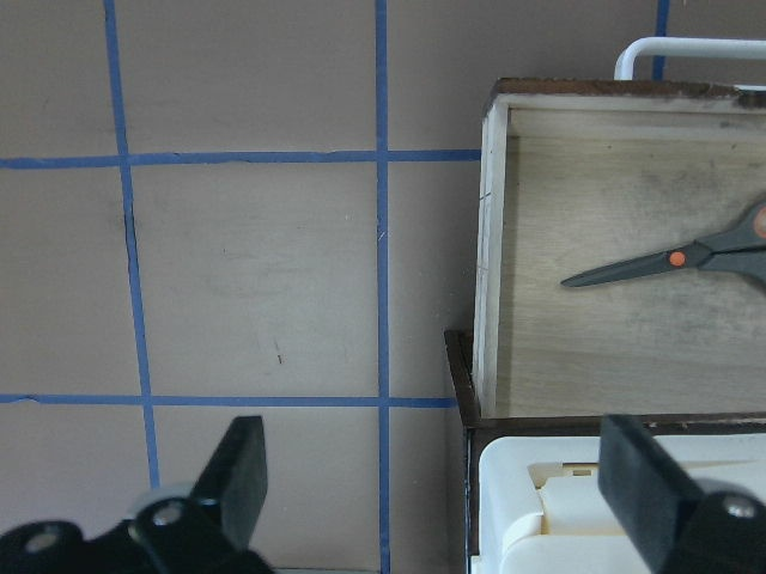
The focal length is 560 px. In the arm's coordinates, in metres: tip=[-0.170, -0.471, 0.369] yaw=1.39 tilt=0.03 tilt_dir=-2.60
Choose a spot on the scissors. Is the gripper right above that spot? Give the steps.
Scissors: pixel (735, 250)
Going straight down, the gripper lands at: (423, 255)
Offset right in the picture ≈ 0.218 m
Offset up in the picture ≈ 0.016 m
Picture right, in the arm's axes = (cos(yaw), sin(yaw)) = (cos(1.39), sin(1.39)) = (0.180, 0.984)
Picture up, in the arm's axes = (-sin(yaw), cos(yaw)) = (-0.984, 0.180)
Move = offset right × picture right + offset up × picture up = 0.218 × (0.180, 0.984) + 0.016 × (-0.984, 0.180) = (0.023, 0.217) m
Target = tip + move = (-0.170, -0.471) + (0.023, 0.217) = (-0.147, -0.254) m
Length of the move = √(0.023² + 0.217²) = 0.218 m
Lined up (within 0.02 m)? 0.218 ≥ 0.02, so no
